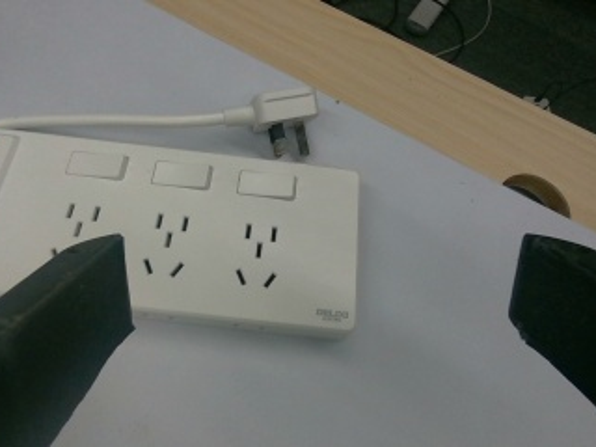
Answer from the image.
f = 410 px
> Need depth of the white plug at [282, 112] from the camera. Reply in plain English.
From the viewpoint of this photo, the white plug at [282, 112] is 0.221 metres away.
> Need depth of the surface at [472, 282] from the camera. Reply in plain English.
From the viewpoint of this photo, the surface at [472, 282] is 0.227 metres away.
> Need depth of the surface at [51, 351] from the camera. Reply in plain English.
From the viewpoint of this photo, the surface at [51, 351] is 0.065 metres away.
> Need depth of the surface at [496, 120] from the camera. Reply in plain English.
From the viewpoint of this photo, the surface at [496, 120] is 0.302 metres away.
